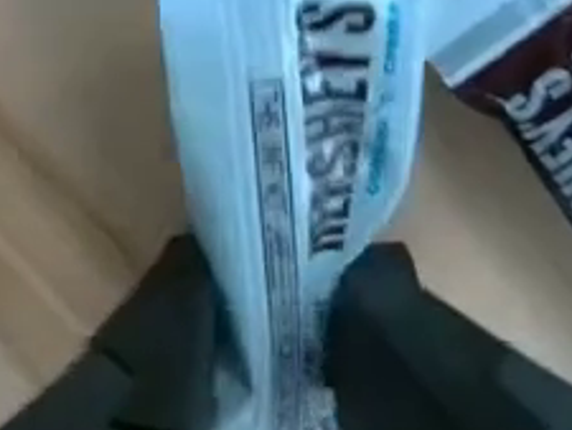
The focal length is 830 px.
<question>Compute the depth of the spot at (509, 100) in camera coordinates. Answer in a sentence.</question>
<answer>The distance from the camera to the spot at (509, 100) comes out to 9.7 centimetres.</answer>
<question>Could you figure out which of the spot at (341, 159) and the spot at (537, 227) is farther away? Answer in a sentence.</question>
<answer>Of the spot at (341, 159) and the spot at (537, 227), the one farther from the camera is the spot at (537, 227).</answer>
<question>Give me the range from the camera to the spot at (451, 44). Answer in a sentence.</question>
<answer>In camera coordinates, the spot at (451, 44) has a depth of 9.6 centimetres.</answer>
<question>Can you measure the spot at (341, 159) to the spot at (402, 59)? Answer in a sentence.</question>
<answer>The spot at (341, 159) and the spot at (402, 59) sit about 1.2 centimetres from each other.</answer>
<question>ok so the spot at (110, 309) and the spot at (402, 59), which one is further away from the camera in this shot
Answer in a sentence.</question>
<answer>Comparing the spot at (110, 309) with the spot at (402, 59), the object at greater depth is the spot at (110, 309).</answer>
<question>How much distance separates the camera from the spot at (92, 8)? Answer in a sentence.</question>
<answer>Measured from the camera, the spot at (92, 8) is 9.6 centimetres away.</answer>
